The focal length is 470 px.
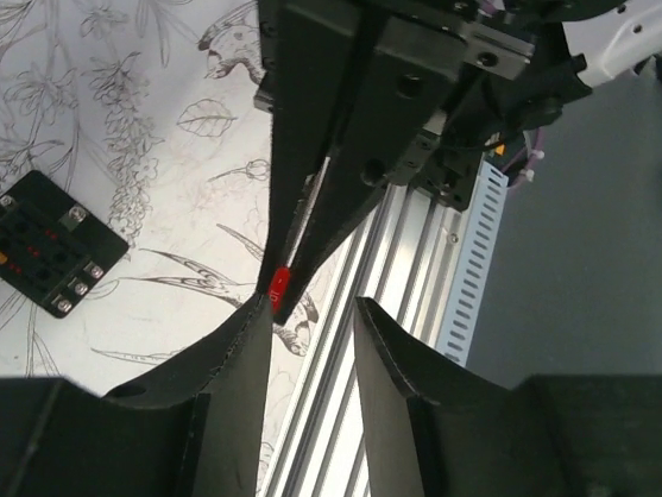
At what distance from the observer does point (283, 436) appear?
374 millimetres

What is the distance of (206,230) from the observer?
14.62 inches

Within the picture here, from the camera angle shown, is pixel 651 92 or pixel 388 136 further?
pixel 651 92

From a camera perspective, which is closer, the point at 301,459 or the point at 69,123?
the point at 69,123

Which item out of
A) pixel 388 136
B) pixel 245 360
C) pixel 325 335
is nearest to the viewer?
pixel 245 360

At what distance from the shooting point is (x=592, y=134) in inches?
23.26

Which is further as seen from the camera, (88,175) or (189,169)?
(189,169)

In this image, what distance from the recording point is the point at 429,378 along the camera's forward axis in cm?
8.1

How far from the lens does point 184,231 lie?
1.193ft

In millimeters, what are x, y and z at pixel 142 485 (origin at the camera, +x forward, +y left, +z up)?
(51, 21, -26)

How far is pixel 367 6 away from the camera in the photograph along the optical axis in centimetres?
12.0

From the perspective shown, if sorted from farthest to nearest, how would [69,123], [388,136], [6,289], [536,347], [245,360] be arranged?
[536,347] → [69,123] → [6,289] → [388,136] → [245,360]

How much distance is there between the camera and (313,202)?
16.6 centimetres

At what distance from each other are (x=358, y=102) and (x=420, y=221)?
13.32 inches

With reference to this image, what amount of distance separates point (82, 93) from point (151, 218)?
108 mm

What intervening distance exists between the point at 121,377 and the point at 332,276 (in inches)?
7.37

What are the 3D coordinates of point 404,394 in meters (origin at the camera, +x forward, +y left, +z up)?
(0.075, -0.012, -0.023)

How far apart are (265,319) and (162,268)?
0.242 meters

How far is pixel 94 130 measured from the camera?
1.136 feet

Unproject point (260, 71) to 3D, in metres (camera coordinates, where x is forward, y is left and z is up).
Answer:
(0.413, 0.063, 0.158)

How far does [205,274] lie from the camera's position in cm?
36.6

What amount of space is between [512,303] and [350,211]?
1.269 ft

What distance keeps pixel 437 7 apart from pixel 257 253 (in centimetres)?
28.4
